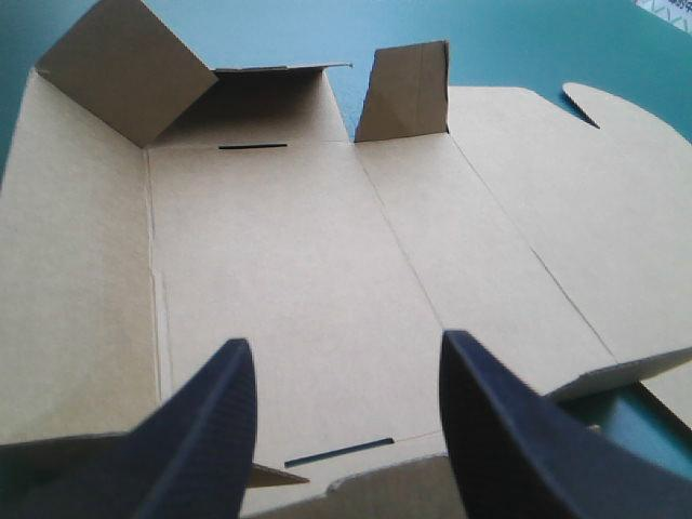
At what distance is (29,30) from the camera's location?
0.567m

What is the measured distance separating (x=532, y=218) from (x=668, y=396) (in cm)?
16.9

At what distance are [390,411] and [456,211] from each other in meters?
0.196

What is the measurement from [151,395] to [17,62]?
398mm

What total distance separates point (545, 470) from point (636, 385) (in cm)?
32.4

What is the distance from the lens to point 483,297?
14.88 inches

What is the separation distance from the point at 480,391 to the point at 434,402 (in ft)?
0.771

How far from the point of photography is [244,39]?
610 mm

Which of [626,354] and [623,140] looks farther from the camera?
[623,140]

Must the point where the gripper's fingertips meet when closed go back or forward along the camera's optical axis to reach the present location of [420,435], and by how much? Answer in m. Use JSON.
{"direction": "forward", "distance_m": 0.174}

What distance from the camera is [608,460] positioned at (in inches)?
2.73

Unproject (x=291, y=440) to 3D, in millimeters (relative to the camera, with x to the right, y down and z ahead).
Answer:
(-27, 110, 284)

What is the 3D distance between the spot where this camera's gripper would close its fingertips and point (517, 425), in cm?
4.8

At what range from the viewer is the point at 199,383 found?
0.095 meters

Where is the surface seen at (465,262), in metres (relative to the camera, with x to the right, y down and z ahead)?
(0.093, 0.022, 0.402)

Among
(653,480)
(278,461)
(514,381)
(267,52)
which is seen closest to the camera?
(653,480)

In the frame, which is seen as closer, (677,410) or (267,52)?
(677,410)

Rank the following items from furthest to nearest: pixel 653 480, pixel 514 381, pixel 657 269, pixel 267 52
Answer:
pixel 267 52
pixel 657 269
pixel 514 381
pixel 653 480

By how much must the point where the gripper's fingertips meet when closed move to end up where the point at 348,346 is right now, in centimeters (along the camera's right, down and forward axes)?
(0.3, 3.9, 21.2)

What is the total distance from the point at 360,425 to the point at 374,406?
0.048 ft

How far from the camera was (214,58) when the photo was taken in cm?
56.8

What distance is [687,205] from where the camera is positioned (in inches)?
18.98

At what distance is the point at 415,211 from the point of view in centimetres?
43.7

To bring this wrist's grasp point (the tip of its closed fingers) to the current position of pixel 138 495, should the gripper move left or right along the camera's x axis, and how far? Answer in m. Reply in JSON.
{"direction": "left", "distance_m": 0.025}

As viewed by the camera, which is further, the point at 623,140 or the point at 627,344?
the point at 623,140

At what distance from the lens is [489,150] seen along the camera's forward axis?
51.6 centimetres

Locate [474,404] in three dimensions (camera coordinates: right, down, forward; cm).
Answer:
(2.3, 3.0, 9.3)
